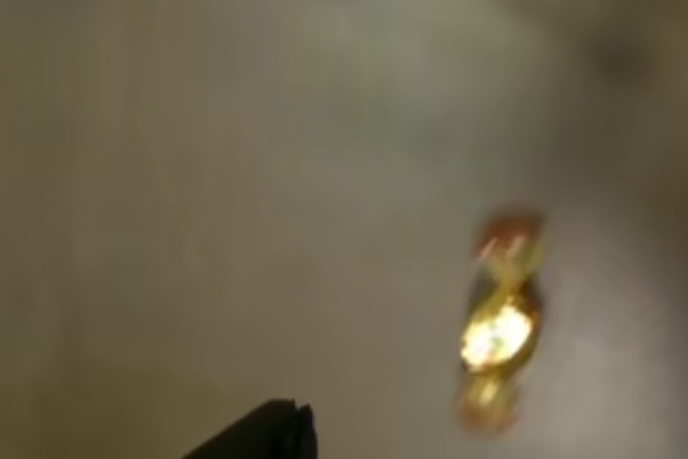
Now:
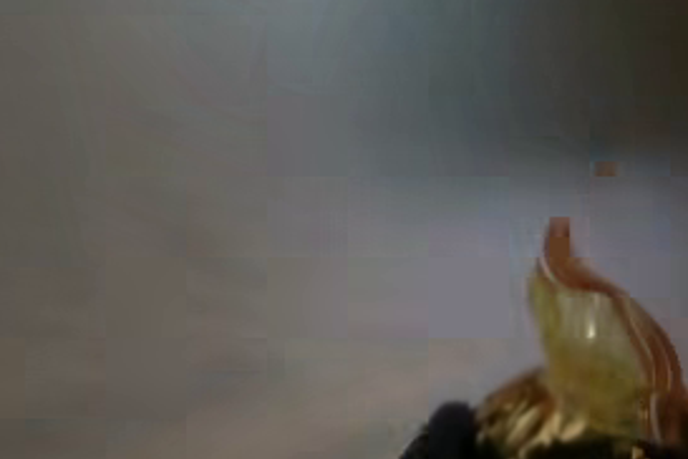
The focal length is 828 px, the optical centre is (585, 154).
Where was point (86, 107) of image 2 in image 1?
out of view
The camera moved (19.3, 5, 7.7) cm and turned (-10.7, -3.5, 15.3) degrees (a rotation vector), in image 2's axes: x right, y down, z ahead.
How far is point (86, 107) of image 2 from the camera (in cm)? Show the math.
In image 1: out of view, so can't triangulate
Depth by eye: about 16.8 cm
